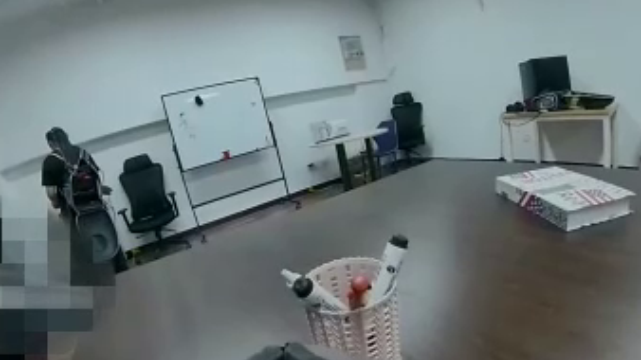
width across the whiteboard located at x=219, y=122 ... 1.186 m
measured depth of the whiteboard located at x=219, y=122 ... 3.333 m
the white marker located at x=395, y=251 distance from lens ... 0.215 m
